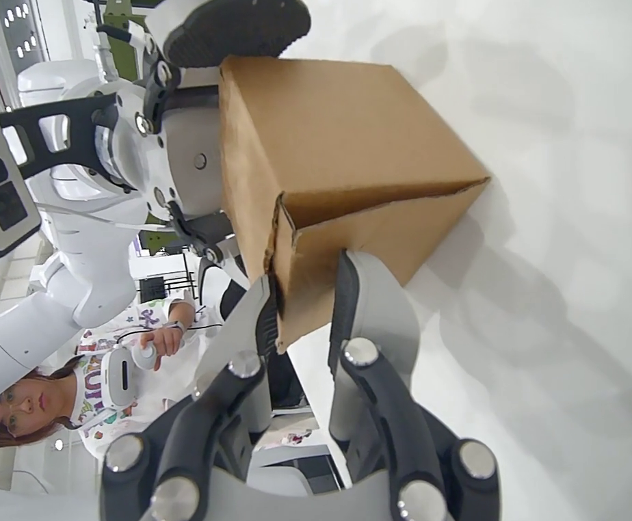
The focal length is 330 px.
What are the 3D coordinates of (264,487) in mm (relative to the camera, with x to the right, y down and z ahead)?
(-77, 334, 455)

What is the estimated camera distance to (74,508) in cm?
34.6

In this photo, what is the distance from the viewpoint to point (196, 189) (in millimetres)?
179

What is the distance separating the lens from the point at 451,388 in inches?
6.23

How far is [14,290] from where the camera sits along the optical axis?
4758 millimetres

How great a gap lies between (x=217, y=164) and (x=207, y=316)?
84.4cm

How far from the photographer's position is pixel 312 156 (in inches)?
4.16

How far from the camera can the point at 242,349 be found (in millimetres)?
93

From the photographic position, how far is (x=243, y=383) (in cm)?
8.0

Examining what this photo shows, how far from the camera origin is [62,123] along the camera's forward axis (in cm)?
18.6

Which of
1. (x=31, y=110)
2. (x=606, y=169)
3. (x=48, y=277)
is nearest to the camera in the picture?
(x=606, y=169)

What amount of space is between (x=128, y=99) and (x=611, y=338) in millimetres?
228

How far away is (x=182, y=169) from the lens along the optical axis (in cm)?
16.9

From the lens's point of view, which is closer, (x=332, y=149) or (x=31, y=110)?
(x=332, y=149)

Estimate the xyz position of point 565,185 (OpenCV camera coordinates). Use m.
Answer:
(0.076, -0.023, 0.096)

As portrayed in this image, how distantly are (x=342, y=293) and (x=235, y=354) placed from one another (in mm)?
39

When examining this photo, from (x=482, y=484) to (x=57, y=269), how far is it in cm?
51.7

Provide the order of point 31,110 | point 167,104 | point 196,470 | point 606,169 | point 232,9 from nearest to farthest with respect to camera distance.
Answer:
point 196,470, point 606,169, point 232,9, point 167,104, point 31,110

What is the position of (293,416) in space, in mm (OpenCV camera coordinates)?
(-68, 435, 889)

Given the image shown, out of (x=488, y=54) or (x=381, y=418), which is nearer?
(x=381, y=418)

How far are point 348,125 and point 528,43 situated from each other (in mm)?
62

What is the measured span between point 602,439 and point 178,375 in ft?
2.947

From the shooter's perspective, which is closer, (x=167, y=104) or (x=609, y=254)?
(x=609, y=254)
